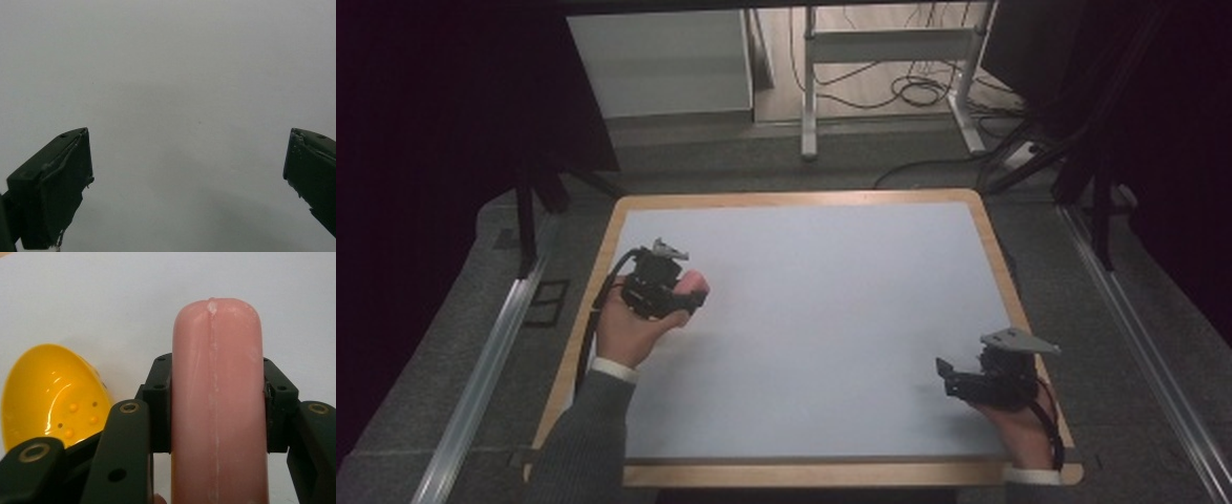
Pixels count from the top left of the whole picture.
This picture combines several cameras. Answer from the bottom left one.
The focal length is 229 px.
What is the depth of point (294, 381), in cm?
21.9
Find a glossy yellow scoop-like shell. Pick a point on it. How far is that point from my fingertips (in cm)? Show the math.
Where the fingertips would meet: at (206, 368), depth ≈ 10.8 cm
Glossy yellow scoop-like shell: at (53, 394), depth ≈ 18.7 cm
Forward = object depth - fingertip depth = 18.7 - 10.8 = 7.9 cm
Right of the fingertips ≈ -12.3 cm
Down from the fingertips ≈ 1.8 cm
Distance = √(forward² + right² + down²) = √(7.9² + (-12.3)² + 1.8²) = 14.7 cm
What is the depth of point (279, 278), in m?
0.259
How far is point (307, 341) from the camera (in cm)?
23.3
